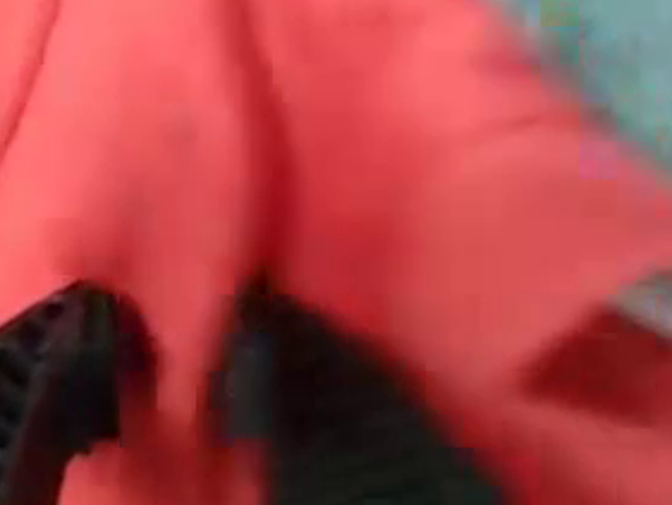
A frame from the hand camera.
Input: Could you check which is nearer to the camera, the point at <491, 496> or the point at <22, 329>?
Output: The point at <491, 496>, by the look of it.
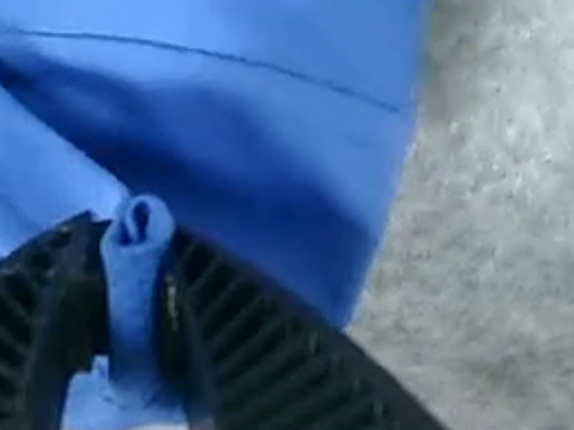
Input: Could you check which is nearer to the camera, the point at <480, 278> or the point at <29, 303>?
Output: The point at <29, 303>, by the look of it.
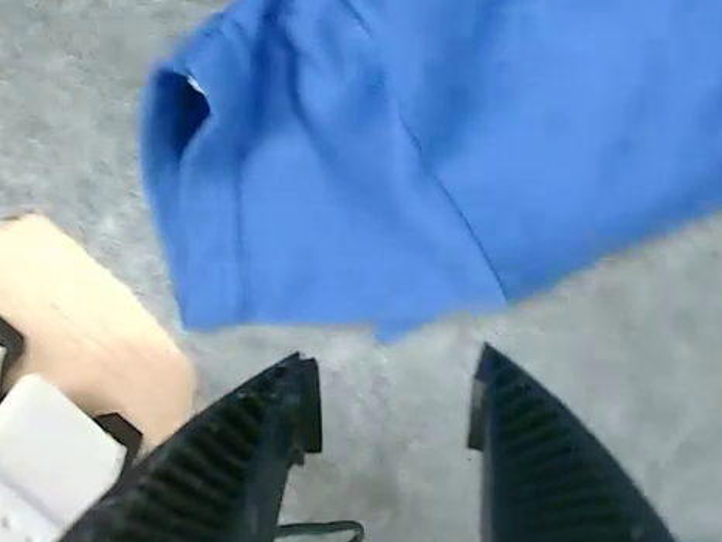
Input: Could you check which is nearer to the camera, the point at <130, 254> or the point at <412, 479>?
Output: The point at <130, 254>, by the look of it.
